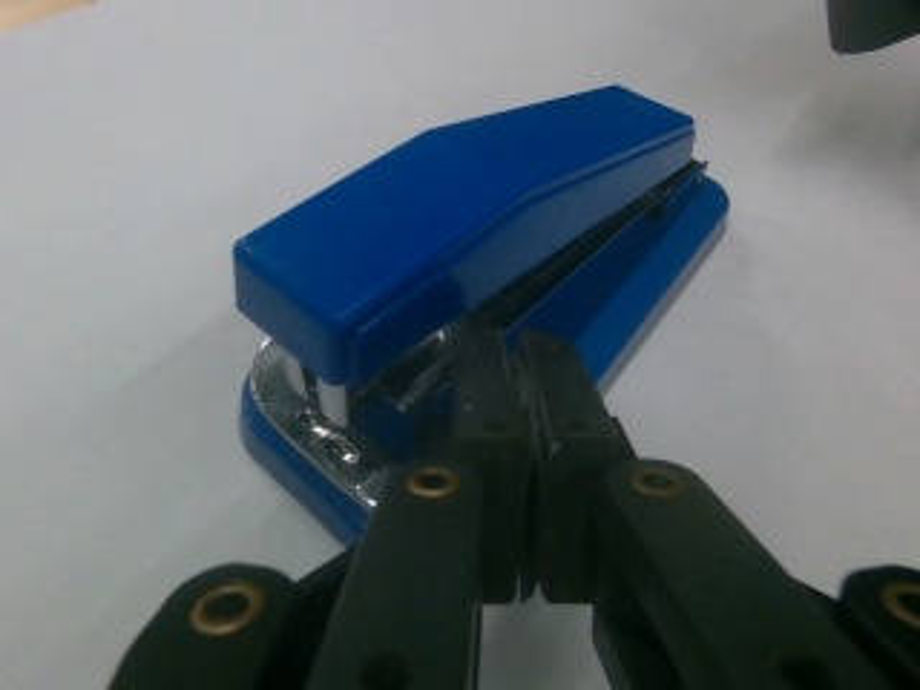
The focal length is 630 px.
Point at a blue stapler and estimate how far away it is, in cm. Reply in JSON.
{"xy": [536, 219], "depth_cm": 10.2}
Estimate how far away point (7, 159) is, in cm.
18.0
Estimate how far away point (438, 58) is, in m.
0.223
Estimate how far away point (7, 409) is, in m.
0.132
